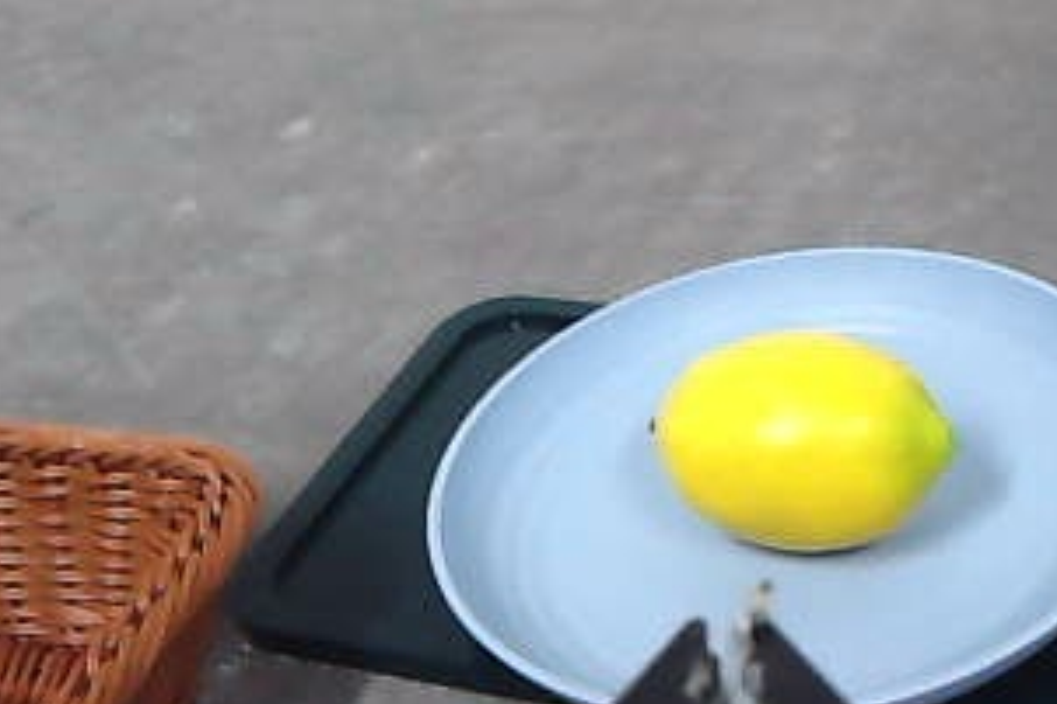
1. If this photo were rotated 90 degrees clockwise, would the lemon end up nearer the top or bottom?
bottom
2. If the robot was trying to centre the lemon, did its aim overshoot to the left?
yes
